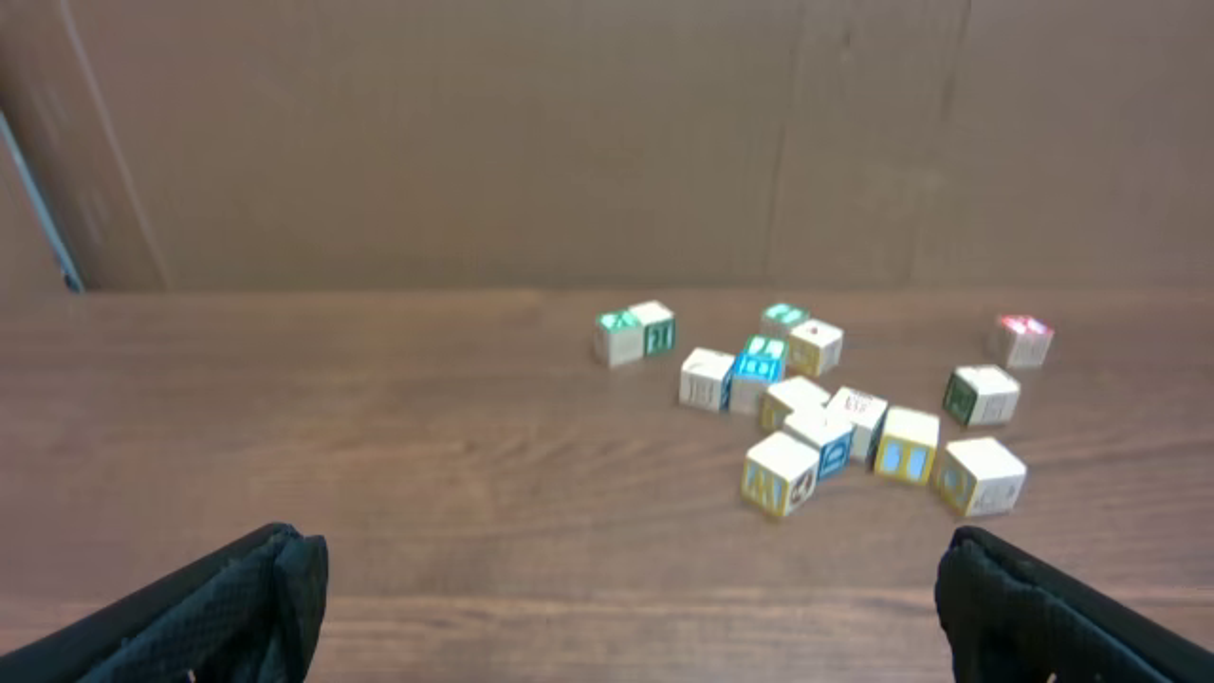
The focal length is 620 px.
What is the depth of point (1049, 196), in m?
0.591
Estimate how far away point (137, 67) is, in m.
0.572
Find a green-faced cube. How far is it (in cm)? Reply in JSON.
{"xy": [983, 389], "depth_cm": 40.3}
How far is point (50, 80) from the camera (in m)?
0.583
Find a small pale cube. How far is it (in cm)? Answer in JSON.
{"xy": [979, 473], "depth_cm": 33.1}
